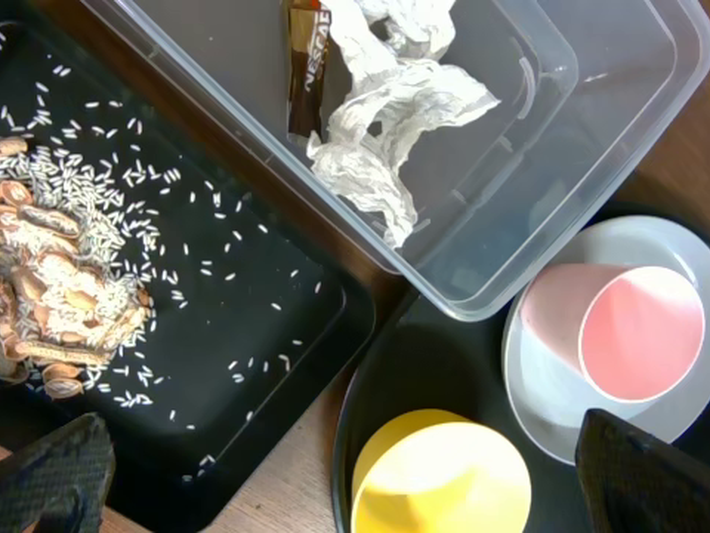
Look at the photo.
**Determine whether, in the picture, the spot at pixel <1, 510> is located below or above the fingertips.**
below

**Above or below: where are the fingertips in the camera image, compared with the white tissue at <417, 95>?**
below

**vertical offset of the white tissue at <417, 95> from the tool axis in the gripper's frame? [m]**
0.038 metres up

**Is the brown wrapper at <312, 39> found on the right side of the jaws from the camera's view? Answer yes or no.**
no

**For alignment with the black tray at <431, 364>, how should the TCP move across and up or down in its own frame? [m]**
0.056 metres right, then 0.135 metres down

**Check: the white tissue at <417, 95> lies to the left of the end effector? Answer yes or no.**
no

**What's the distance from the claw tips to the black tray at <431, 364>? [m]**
0.248 metres

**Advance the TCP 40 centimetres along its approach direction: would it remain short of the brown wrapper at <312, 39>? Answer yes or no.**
no

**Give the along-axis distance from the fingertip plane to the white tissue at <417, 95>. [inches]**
9.3 inches

